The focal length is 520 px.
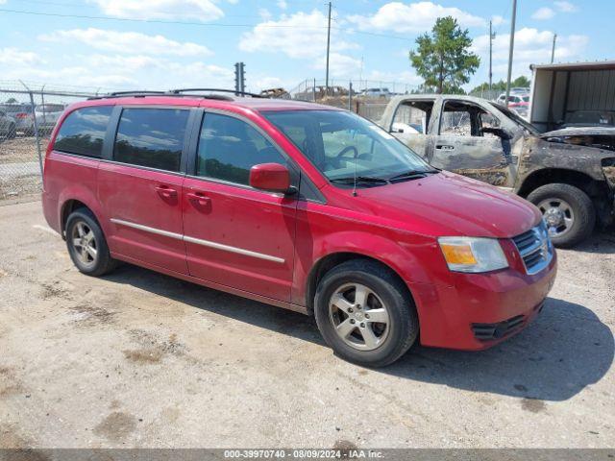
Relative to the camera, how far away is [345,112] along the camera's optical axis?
4656mm

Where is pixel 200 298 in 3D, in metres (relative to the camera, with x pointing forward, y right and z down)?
(4.74, -0.98, 0.62)

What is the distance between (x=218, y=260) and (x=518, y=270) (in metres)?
2.17

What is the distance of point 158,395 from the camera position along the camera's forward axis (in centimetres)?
317

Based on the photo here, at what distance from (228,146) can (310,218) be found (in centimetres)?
98

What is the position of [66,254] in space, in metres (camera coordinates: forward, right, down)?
(6.07, -2.83, 0.29)

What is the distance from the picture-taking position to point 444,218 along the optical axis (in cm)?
321

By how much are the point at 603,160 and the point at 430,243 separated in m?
3.95

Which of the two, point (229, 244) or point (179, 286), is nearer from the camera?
point (229, 244)

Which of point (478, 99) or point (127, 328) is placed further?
point (478, 99)

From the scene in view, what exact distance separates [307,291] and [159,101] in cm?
221

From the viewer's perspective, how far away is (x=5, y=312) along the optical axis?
14.5 feet

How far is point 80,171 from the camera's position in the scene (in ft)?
16.4

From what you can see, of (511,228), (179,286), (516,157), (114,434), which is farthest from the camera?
(516,157)

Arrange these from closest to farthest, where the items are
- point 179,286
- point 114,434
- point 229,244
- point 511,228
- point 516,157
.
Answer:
point 114,434
point 511,228
point 229,244
point 179,286
point 516,157

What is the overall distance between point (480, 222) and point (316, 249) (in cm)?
107

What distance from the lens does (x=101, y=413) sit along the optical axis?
2979 mm

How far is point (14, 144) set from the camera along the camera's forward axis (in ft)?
51.4

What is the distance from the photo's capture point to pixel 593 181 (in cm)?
602

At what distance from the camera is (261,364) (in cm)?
354

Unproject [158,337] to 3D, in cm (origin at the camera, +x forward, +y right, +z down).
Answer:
(393, -114, 82)

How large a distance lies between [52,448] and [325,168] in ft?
7.75

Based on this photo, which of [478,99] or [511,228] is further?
[478,99]
